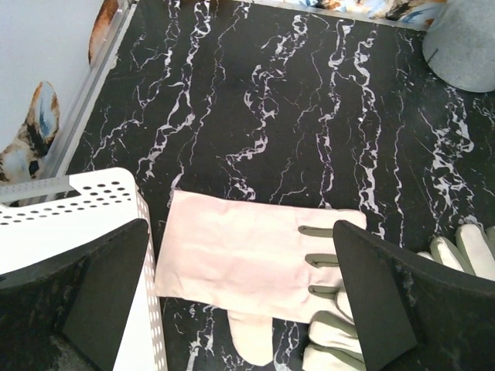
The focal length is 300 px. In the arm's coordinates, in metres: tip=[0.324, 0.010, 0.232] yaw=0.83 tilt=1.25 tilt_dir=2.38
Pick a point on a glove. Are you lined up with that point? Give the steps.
Glove: pixel (233, 255)
Spot straight below the gripper: (233, 272)
Gap right in the image ≈ -0.001 m
Gap up in the image ≈ 0.018 m
Image right, in the arm's axes = (cos(yaw), sin(yaw)) = (cos(0.83), sin(0.83)) = (0.675, 0.738)
Image up, in the arm's axes = (-sin(yaw), cos(yaw)) = (-0.738, 0.675)
Move = gap right × image right + gap up × image up = -0.001 × (0.675, 0.738) + 0.018 × (-0.738, 0.675) = (-0.014, 0.011) m
Target = tip + move = (0.324, 0.010) + (-0.014, 0.011) = (0.310, 0.021) m
Distance to move = √((-0.014)² + 0.011²) = 0.018 m
Lined up (within 0.02 m)? 0.018 < 0.02, so yes
